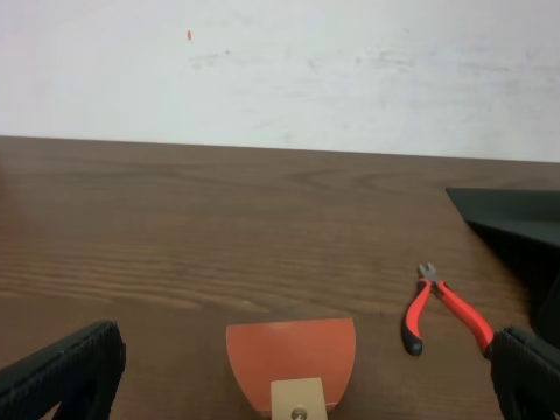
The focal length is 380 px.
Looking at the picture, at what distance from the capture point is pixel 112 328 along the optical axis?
0.095 meters

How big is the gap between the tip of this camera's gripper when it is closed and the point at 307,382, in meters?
0.171

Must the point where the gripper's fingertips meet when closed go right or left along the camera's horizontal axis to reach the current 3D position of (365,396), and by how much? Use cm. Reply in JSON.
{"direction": "right", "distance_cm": 5.2}

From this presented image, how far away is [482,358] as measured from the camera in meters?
0.275

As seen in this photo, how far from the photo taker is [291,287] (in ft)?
1.143

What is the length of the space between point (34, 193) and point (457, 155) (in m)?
0.602

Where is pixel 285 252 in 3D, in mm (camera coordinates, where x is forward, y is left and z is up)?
(392, -6, -44)

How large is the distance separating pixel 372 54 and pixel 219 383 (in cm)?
45.5

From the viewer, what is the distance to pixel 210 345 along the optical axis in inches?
11.65

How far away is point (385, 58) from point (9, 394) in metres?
0.551

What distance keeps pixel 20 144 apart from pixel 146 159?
22.6cm

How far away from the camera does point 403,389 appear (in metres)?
0.258

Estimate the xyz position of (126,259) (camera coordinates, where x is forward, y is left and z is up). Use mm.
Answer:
(388, 151, -49)

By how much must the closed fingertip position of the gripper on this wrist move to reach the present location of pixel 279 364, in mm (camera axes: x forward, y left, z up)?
(169, 7, -74)

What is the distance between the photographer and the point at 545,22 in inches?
18.42

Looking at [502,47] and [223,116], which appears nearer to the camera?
[502,47]

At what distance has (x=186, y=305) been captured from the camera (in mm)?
334

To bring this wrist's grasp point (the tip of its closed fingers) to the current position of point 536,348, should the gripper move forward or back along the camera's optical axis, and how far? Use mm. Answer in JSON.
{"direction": "back", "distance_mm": 19}

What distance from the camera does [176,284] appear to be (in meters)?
0.356

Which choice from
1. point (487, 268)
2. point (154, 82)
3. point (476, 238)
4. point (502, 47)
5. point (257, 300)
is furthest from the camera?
point (154, 82)

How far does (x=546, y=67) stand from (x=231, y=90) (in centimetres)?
44.9

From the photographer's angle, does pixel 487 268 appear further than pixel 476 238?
No

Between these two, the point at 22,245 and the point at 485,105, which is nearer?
the point at 22,245

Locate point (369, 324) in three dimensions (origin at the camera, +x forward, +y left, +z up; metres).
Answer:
(0.308, -0.074, -0.095)

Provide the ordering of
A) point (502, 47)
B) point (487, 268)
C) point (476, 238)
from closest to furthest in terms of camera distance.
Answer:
point (487, 268) < point (476, 238) < point (502, 47)

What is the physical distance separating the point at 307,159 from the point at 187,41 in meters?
0.241

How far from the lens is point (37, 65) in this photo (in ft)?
1.984
